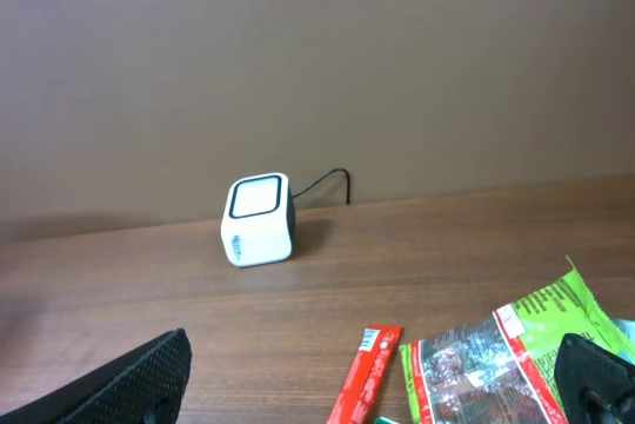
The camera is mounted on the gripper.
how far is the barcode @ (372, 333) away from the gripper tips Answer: 11 inches
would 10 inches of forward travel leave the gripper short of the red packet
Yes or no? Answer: no
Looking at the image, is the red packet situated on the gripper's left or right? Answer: left
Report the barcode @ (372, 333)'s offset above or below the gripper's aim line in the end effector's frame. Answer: 7 inches down
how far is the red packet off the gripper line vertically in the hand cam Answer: 7 inches down
